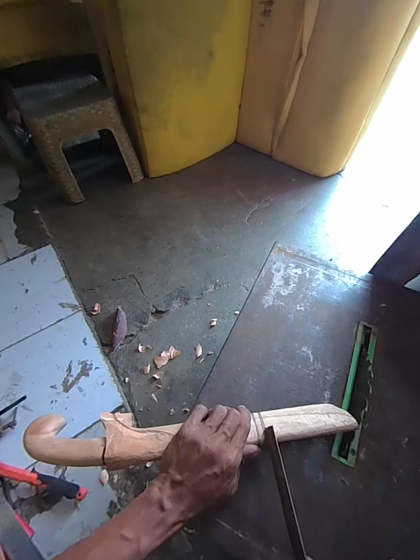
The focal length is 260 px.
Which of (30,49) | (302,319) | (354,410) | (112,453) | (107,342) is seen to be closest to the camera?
(112,453)

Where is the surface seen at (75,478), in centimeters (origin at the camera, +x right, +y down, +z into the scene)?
(-27.9, 41.1, 53.7)

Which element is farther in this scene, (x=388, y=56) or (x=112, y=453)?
(x=388, y=56)

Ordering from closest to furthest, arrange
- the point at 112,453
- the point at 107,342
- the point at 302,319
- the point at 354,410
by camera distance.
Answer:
the point at 112,453
the point at 354,410
the point at 302,319
the point at 107,342

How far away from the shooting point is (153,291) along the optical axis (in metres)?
0.784

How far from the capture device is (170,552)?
0.484 m

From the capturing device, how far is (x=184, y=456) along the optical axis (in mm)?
317

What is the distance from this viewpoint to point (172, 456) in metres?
0.326

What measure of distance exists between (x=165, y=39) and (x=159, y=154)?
0.328 metres

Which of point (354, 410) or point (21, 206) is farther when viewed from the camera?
point (21, 206)

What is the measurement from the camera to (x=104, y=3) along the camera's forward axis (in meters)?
0.648

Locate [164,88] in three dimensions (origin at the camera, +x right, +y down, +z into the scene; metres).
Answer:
(-0.142, -0.603, 0.814)

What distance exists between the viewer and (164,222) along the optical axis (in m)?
0.926

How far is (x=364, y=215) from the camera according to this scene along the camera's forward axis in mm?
998

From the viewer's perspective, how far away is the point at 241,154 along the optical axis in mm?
1150

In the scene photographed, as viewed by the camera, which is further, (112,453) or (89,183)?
(89,183)

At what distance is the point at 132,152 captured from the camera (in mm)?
976

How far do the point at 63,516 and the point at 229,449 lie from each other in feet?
1.450

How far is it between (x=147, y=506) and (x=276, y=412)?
20.1 cm

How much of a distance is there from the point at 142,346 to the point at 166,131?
2.431 ft

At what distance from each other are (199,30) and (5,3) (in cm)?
55.9

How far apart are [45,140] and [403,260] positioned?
3.329 ft

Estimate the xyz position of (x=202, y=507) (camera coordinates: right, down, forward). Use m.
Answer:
(-0.009, 0.267, 0.305)
